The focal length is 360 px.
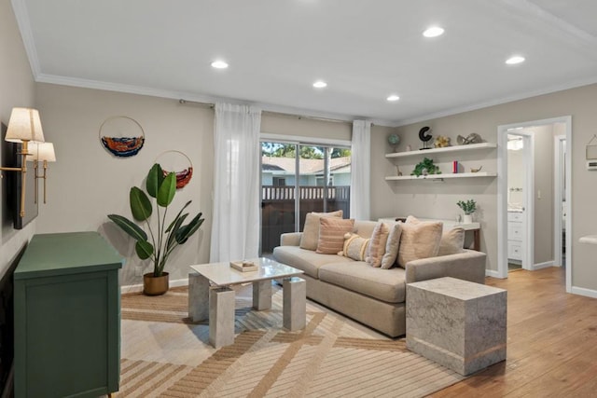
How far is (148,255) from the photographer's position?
4.13 m

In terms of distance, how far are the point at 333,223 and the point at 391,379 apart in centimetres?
219

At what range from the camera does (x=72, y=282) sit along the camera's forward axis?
184 centimetres

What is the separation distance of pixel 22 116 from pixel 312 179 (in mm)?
4354

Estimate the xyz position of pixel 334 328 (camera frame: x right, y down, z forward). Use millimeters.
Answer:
(314, 1133, 3182)

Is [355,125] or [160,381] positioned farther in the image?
[355,125]

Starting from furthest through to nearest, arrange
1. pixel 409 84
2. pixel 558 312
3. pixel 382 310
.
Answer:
pixel 409 84 → pixel 558 312 → pixel 382 310

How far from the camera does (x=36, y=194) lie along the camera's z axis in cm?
293

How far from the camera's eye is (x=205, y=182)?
4.84m

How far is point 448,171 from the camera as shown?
574 cm

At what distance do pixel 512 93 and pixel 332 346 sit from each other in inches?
158

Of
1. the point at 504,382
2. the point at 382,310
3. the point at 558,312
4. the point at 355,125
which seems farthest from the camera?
the point at 355,125

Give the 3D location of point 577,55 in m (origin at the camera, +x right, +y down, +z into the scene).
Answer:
(2.59, -1.33, 3.38)

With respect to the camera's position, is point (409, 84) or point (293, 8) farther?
point (409, 84)

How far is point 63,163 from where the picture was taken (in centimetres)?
404

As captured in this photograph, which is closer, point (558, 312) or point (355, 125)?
point (558, 312)

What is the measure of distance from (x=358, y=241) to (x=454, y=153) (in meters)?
2.71

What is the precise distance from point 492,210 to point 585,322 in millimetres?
2029

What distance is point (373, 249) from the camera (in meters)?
3.55

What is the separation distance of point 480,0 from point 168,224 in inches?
155

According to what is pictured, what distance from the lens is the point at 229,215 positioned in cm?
487

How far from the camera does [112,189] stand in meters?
4.28

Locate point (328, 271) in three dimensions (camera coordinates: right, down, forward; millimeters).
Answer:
(301, 722, 3613)
